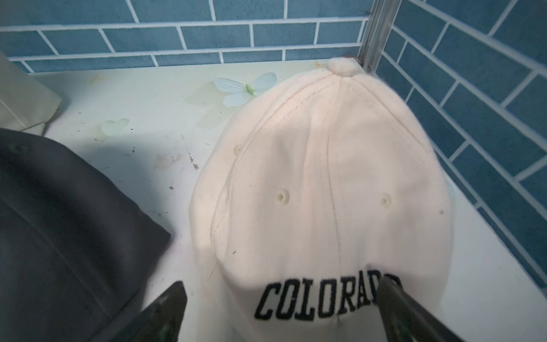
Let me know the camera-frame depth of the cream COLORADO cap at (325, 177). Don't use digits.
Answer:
thirteen centimetres
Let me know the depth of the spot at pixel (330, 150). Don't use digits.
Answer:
thirteen centimetres
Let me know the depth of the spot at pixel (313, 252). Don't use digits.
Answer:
twelve centimetres
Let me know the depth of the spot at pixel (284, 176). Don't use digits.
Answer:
thirteen centimetres
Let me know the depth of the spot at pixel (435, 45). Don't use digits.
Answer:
twenty-nine centimetres
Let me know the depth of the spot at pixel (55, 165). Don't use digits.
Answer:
twelve centimetres
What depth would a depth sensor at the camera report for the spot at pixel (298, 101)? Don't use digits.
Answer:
thirteen centimetres
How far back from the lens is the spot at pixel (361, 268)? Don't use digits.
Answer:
twelve centimetres
